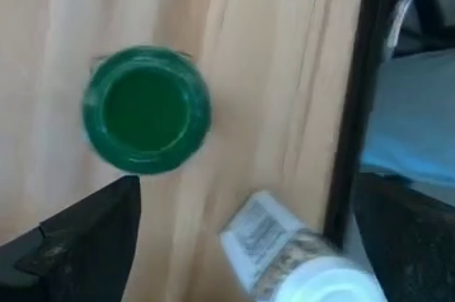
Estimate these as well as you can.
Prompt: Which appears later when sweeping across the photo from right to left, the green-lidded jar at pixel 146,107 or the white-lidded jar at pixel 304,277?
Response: the green-lidded jar

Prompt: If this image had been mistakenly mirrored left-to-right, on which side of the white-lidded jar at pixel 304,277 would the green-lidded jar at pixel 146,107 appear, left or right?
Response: right

